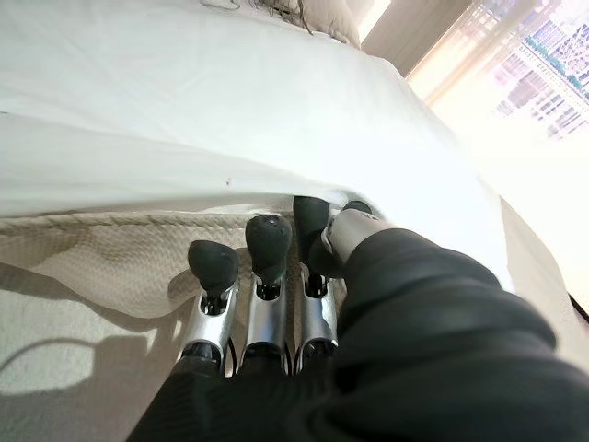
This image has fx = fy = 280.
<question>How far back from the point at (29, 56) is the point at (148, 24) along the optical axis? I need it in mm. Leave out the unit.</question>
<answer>102</answer>
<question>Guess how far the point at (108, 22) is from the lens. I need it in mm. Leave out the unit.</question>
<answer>291</answer>
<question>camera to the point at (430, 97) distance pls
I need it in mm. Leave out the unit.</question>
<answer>2308</answer>
